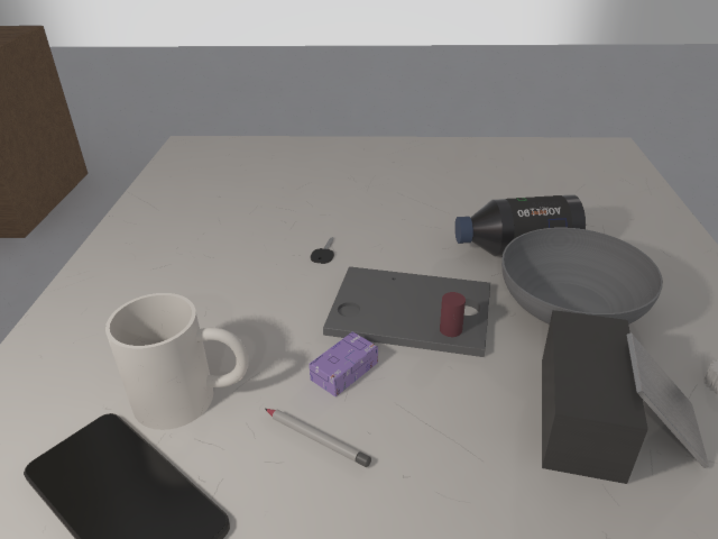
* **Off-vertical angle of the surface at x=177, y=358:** 0 deg
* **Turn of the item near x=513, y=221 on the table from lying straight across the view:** 5 deg
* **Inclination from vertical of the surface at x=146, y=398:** 0 deg
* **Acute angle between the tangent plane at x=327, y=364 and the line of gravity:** 90 deg
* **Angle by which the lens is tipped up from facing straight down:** 55 deg
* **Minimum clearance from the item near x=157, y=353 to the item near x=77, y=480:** 0.4 in
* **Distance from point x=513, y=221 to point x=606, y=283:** 4.5 in
